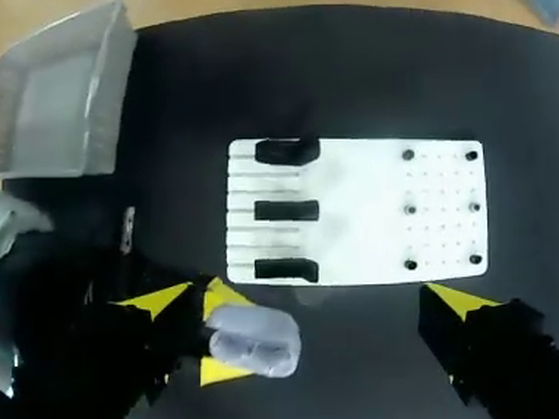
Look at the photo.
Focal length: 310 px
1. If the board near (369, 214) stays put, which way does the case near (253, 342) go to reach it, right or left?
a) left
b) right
b)
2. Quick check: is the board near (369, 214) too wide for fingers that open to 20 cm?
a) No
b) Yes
a)
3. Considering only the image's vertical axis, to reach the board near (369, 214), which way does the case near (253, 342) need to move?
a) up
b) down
a)
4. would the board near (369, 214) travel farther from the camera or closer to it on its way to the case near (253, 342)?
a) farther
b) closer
b)
